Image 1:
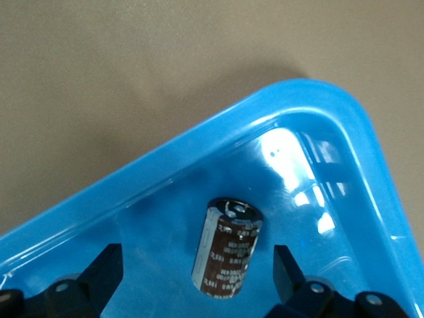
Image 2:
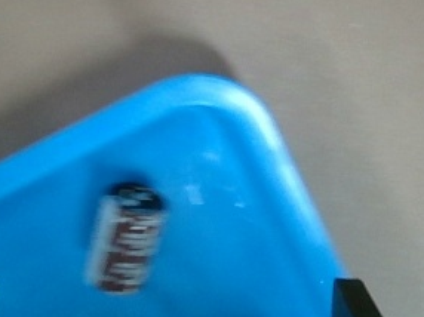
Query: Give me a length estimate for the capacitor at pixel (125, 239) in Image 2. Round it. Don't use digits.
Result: two inches
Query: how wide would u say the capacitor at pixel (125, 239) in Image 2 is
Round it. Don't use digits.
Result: one inch
